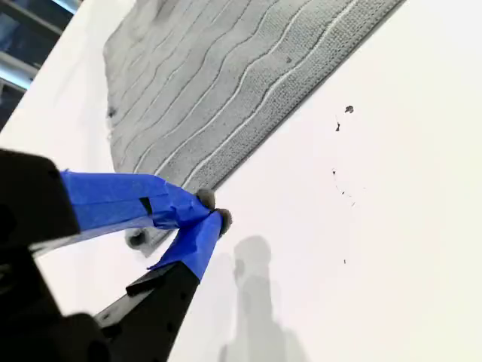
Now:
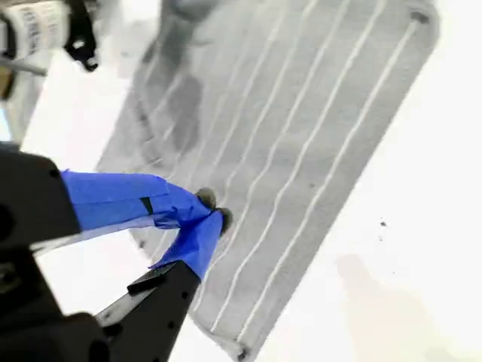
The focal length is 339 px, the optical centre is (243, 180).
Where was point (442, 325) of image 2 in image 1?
[363, 240]
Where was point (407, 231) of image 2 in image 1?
[372, 113]
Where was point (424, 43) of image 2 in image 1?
out of view
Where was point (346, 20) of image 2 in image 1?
out of view
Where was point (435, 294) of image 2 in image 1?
[371, 198]
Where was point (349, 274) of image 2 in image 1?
[281, 160]
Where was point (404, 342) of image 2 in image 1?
[307, 252]
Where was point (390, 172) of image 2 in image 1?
[384, 36]
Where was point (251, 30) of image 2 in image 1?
out of view
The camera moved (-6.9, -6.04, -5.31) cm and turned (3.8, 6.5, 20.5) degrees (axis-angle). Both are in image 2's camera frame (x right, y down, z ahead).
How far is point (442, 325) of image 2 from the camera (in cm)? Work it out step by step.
Same point in image 1: (363, 240)
Lens distortion: small
With the camera's turn undone = (363, 240) rotated by (-3.8, -6.5, -20.5) degrees = (340, 222)
Shift in y = 222 - 325 = -103 px
Pixels from centre = 222 - 180 = 42 px
Depth = (focal length * move down - pixels from centre * move ahead) / shift = (339 * (-6.04) - 42 * (-5.31)) / (-103) = (-2047.56 - (-223.02)) / (-103) = -1824.54 / (-103) = 17.7 cm
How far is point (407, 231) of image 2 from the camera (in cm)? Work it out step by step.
Same point in image 1: (372, 113)
Lens distortion: small
With the camera's turn undone = (372, 113) rotated by (-3.8, -6.5, -20.5) degrees = (303, 105)
Shift in y = 105 - 231 = -126 px
Pixels from centre = 105 - 180 = -75 px
Depth = (focal length * move down - pixels from centre * move ahead) / shift = (339 * (-6.04) - (-75) * (-5.31)) / (-126) = (-2047.56 - 398.25) / (-126) = -2445.81 / (-126) = 19.4 cm
